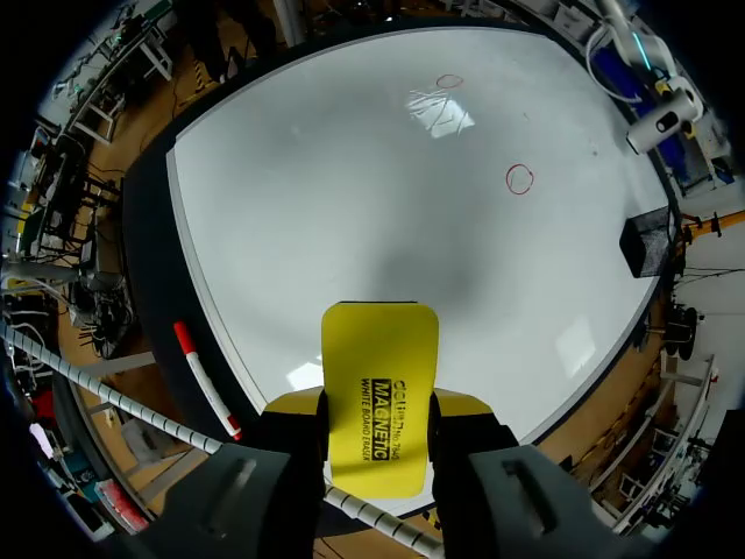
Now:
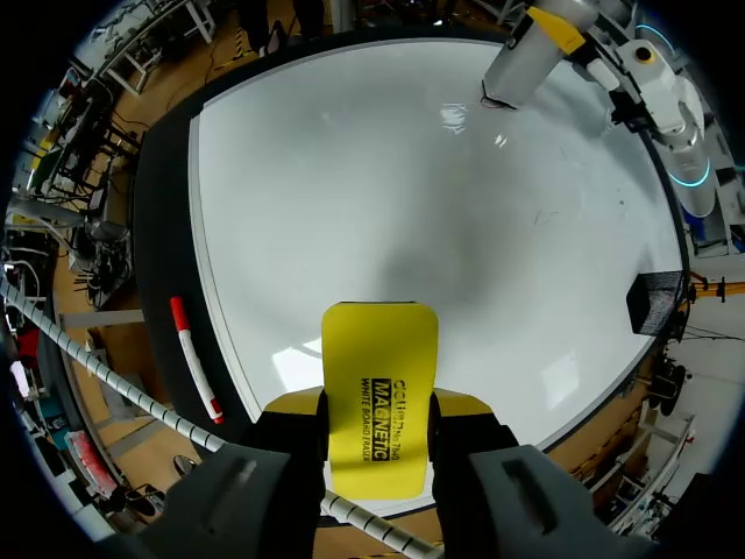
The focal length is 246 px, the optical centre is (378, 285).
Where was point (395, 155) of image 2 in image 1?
[366, 152]
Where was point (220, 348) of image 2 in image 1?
[230, 366]
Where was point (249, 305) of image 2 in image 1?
[251, 319]
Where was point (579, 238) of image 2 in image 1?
[561, 200]
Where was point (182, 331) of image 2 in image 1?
[189, 354]
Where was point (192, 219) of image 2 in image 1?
[184, 247]
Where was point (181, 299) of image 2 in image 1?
[184, 324]
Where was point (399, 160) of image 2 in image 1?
[371, 156]
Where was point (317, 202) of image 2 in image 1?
[299, 209]
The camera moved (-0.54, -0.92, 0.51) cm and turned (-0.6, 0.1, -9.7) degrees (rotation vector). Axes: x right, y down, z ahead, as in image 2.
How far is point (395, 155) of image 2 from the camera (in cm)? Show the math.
Same point in image 1: (366, 152)
Lens distortion: too large to triangulate
Depth by eye ≈ 21.1 cm
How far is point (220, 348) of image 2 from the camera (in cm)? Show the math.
Same point in image 1: (230, 366)
Lens distortion: too large to triangulate
Depth by eye ≈ 20.3 cm
